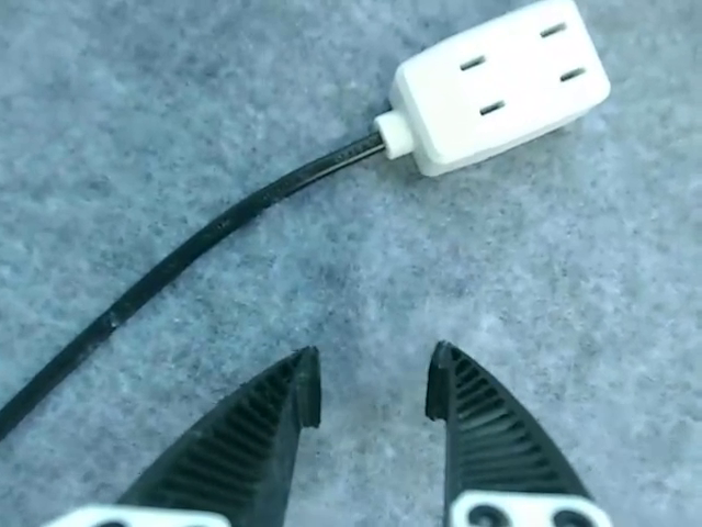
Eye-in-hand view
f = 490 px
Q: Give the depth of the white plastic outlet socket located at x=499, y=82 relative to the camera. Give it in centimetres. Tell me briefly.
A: 12.0 cm from the camera.
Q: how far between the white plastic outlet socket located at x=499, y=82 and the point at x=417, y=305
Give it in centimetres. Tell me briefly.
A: 6.0 cm or so.
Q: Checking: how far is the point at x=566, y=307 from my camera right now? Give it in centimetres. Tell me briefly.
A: 13.8 cm.
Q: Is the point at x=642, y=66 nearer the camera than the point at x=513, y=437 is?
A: no
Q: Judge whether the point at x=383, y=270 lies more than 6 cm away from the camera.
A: yes
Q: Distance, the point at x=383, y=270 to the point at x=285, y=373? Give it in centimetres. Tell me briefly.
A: About 3.9 cm, straight-line.
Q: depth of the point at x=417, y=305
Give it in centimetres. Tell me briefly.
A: 13.4 cm or so.
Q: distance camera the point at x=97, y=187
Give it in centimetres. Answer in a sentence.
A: I'd say 12.1 cm.
